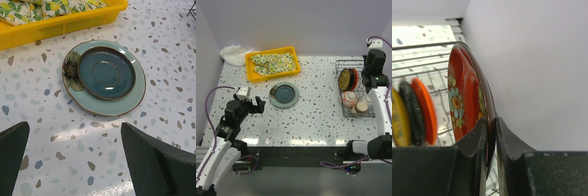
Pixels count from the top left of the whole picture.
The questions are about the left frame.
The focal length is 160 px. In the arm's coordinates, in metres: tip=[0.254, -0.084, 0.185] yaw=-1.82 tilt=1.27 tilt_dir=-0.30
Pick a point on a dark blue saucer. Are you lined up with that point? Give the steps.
Dark blue saucer: pixel (106, 73)
Spot straight below the gripper: (63, 148)
Offset right in the picture: about 0.091 m
Offset up in the picture: about 0.171 m
Picture right, in the arm's axes = (cos(yaw), sin(yaw)) = (cos(-1.82), sin(-1.82)) = (-0.247, -0.969)
Picture up, in the arm's axes = (-sin(yaw), cos(yaw)) = (0.969, -0.247)
Move = offset right * picture right + offset up * picture up = 0.091 * (-0.247, -0.969) + 0.171 * (0.969, -0.247) = (0.143, -0.130) m
Goal = tip + move = (0.254, -0.084) + (0.143, -0.130) = (0.397, -0.214) m
Length of the move = sqrt(0.143^2 + (-0.130)^2) = 0.193 m
Lined up (within 0.02 m)? 0.193 >= 0.02, so no
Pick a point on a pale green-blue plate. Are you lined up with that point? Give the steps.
Pale green-blue plate: pixel (121, 102)
Spot straight below the gripper: (63, 148)
Offset right in the picture: about 0.120 m
Offset up in the picture: about 0.098 m
Picture right, in the arm's axes = (cos(yaw), sin(yaw)) = (cos(-1.82), sin(-1.82)) = (-0.247, -0.969)
Picture up, in the arm's axes = (-sin(yaw), cos(yaw)) = (0.969, -0.247)
Move = offset right * picture right + offset up * picture up = 0.120 * (-0.247, -0.969) + 0.098 * (0.969, -0.247) = (0.065, -0.140) m
Goal = tip + move = (0.254, -0.084) + (0.065, -0.140) = (0.319, -0.224) m
Length of the move = sqrt(0.065^2 + (-0.140)^2) = 0.154 m
Lined up (within 0.02 m)? 0.154 >= 0.02, so no
